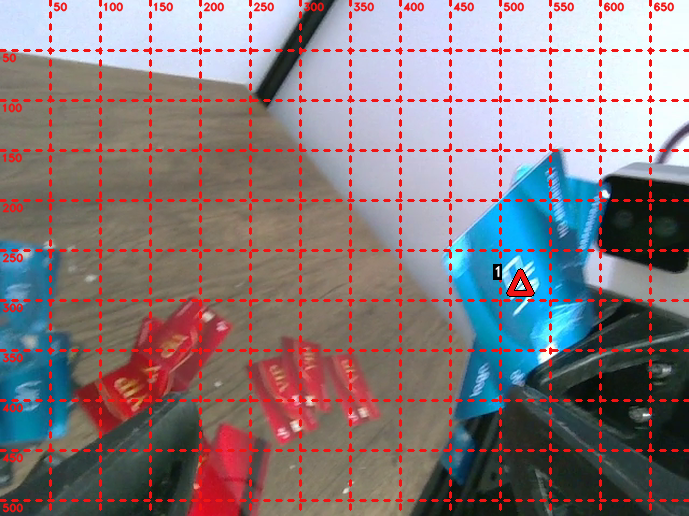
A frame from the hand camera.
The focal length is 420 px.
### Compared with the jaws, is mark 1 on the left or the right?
right

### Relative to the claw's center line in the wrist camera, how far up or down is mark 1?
up by 0.008 meters

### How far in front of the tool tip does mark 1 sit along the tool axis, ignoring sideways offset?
0.049 meters

